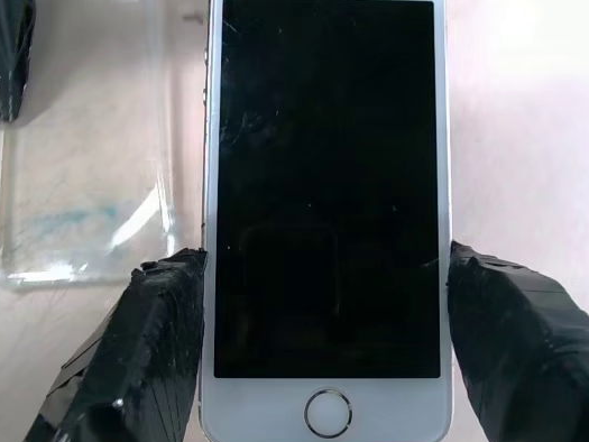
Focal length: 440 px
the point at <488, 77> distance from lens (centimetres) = 18
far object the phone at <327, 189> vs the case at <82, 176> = case
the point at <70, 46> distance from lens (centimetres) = 16
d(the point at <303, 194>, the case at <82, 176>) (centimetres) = 9
